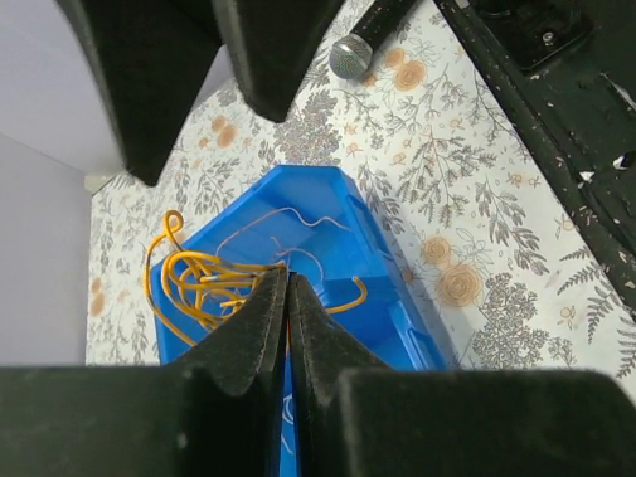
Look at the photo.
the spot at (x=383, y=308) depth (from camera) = 42 cm
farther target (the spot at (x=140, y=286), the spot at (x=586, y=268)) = the spot at (x=140, y=286)
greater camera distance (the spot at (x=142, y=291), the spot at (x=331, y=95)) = the spot at (x=142, y=291)
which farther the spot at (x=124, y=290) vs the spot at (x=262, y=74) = the spot at (x=124, y=290)
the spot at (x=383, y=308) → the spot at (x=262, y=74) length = 33 cm
